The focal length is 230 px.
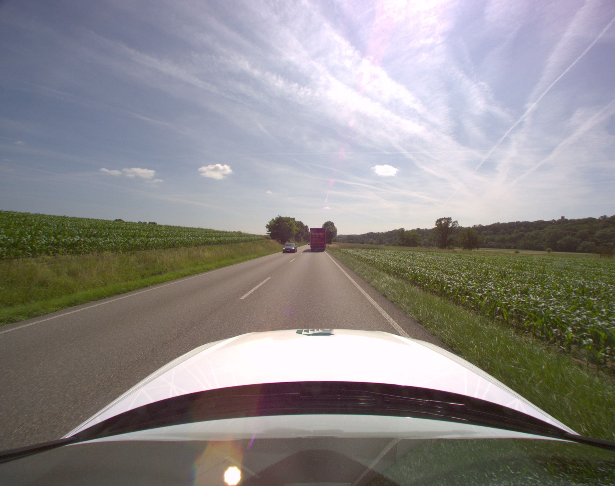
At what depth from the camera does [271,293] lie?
22.8 ft

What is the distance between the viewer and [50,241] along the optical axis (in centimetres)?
1108

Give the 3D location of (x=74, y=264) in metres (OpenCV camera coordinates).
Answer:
(-9.66, 0.92, 9.37)

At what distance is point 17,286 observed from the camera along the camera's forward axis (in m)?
6.67

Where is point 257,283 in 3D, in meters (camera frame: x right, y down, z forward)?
(-2.05, 1.56, 8.75)

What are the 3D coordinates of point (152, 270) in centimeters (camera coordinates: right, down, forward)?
(-793, 141, 1148)

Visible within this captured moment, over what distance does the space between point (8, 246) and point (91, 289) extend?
19.0 feet

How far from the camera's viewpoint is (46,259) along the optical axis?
925 centimetres

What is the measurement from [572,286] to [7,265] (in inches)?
885

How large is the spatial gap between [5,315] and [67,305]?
1072 mm

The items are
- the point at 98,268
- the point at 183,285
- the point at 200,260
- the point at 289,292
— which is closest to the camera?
the point at 289,292

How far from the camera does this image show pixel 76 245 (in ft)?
38.2

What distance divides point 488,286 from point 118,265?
15723mm

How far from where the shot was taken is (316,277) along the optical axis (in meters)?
9.93

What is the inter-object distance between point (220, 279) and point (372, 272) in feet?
22.3

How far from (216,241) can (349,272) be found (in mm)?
21149

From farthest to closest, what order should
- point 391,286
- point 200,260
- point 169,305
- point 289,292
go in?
point 200,260 > point 391,286 > point 289,292 > point 169,305

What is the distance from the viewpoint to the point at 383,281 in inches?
341

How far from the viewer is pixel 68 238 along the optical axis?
11924 millimetres

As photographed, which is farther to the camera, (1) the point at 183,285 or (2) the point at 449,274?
(2) the point at 449,274

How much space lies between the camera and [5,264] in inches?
293

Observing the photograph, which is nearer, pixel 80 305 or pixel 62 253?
pixel 80 305

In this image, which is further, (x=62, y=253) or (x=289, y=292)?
(x=62, y=253)
